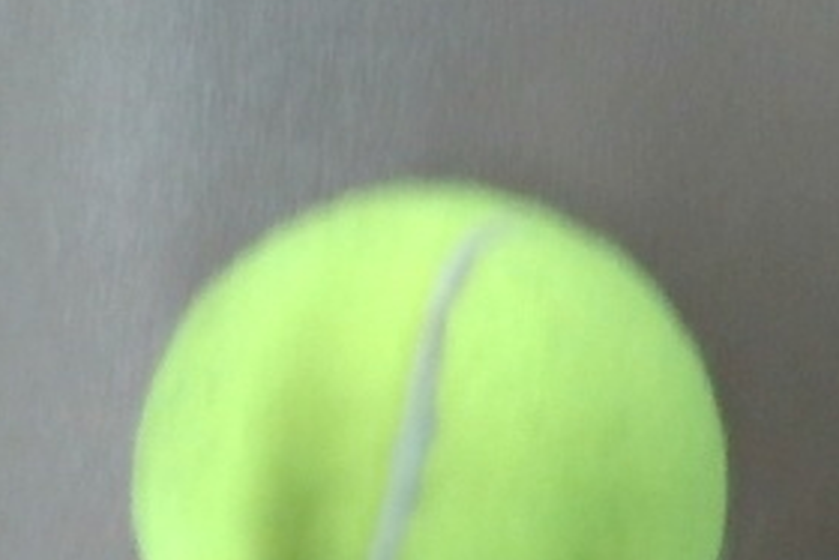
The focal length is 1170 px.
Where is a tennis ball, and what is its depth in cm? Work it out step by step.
Pixel: (429, 441)
Endpoints: (133, 480), (726, 480)
Span in pixels = 726 − 133 = 593 px
Physical span ≈ 6.7 cm
Distance = focal length × physical span / span in pixels = 1170 × 6.7 / 593 = 13.2 cm
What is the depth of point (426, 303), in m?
0.12
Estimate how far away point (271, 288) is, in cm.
12.6
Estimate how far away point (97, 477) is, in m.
0.16
